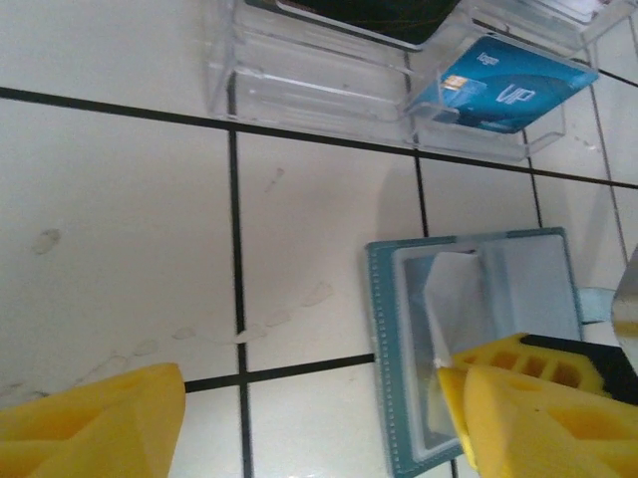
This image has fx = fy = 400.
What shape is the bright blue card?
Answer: Rectangular with rounded corners
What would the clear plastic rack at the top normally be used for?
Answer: It is normally used for holding and organizing small items such as cards.
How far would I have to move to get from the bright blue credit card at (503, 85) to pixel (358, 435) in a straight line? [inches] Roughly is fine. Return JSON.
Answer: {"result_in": 7}
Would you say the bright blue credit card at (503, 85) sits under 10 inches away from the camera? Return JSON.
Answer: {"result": true}
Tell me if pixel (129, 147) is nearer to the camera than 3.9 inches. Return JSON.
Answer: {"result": false}
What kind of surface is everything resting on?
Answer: White tiles with dark grout lines
